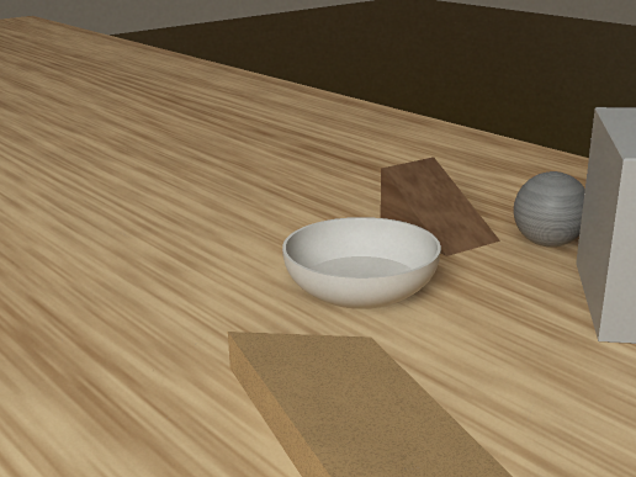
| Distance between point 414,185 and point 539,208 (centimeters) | 8.0 cm |
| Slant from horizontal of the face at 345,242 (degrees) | 59 degrees |
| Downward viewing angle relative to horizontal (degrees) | 22 degrees |
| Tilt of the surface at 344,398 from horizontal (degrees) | 15 degrees |
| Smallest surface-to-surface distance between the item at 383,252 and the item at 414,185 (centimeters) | 2.8 cm |
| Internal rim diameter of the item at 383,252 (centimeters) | 7.7 cm |
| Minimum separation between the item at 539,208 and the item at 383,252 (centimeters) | 6.2 cm |
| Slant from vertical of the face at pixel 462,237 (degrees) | 61 degrees |
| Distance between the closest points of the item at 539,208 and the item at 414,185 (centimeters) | 1.3 cm |
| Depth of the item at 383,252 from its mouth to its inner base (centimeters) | 1.9 cm |
